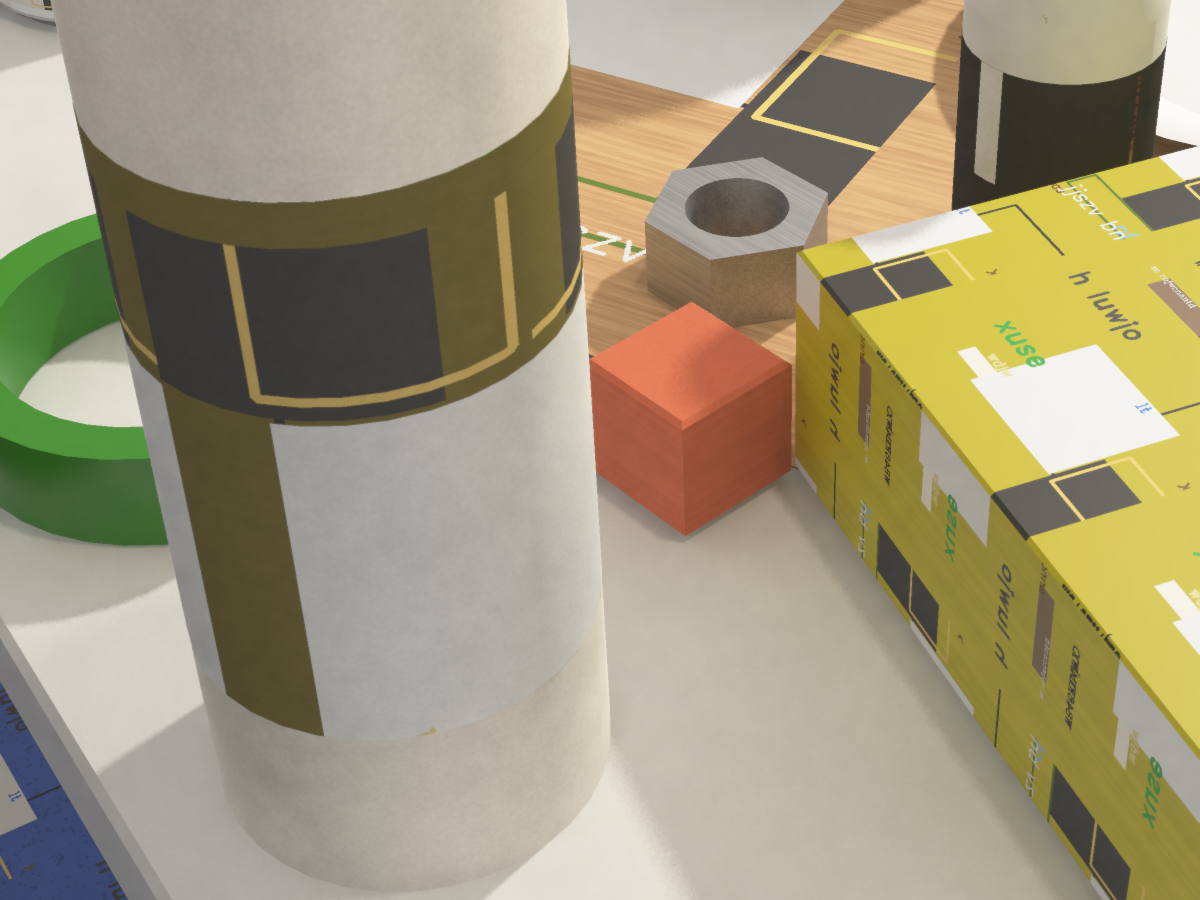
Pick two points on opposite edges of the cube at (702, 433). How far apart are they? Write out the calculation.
True span ~ 4.2 cm
Edges: (639, 331), (743, 498)
Apparent span = sqrt((743 - 639)**2 + (498 - 331)**2) = 197 px
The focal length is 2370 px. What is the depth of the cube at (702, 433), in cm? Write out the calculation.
Depth = focal length * true span / apparent span = 2370 * 4.2 / 197 = 50.5 cm
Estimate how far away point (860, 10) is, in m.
0.67
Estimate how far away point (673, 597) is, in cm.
48.7
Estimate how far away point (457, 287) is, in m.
0.35
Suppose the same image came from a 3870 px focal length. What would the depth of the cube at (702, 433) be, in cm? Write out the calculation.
Depth = focal length * true span / apparent span = 3870 * 4.2 / 197 = 82.5 cm
